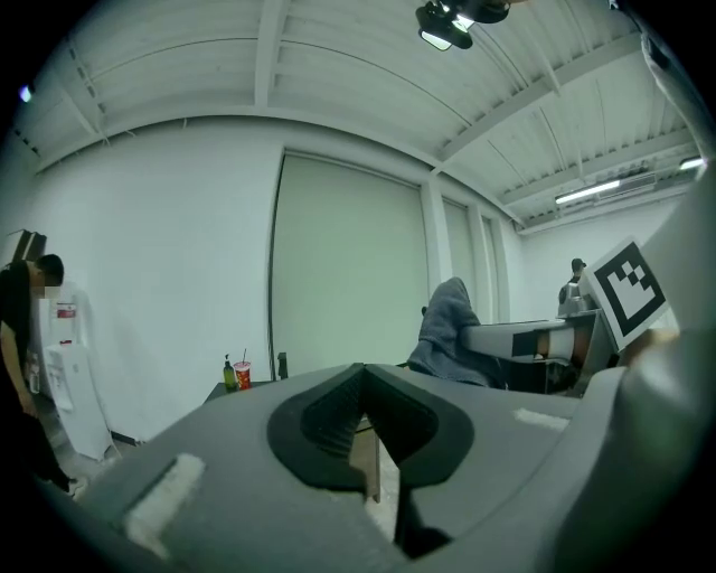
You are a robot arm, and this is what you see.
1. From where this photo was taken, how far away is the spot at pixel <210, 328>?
roughly 30.6 in
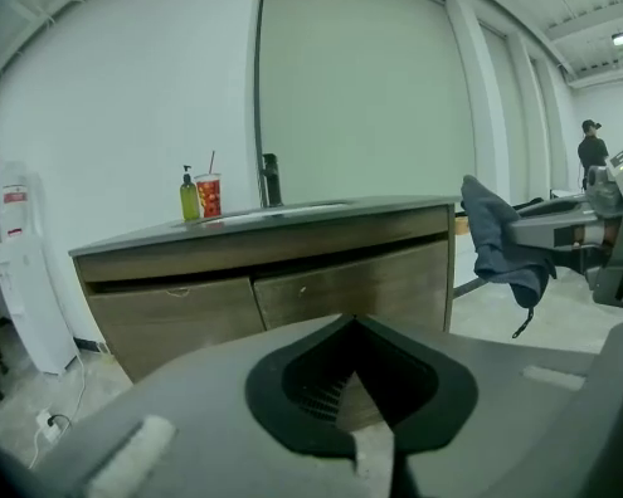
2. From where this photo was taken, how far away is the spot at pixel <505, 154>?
roughly 32.0 in
